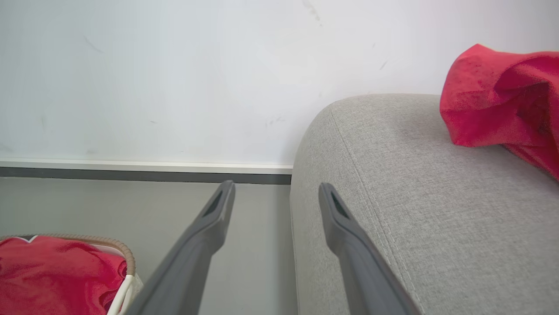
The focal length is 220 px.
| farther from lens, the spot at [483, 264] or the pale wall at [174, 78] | the pale wall at [174, 78] |
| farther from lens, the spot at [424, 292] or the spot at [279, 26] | the spot at [279, 26] |
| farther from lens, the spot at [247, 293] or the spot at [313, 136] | the spot at [247, 293] |
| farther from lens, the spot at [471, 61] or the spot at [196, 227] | the spot at [471, 61] |
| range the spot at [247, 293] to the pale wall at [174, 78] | 456mm |
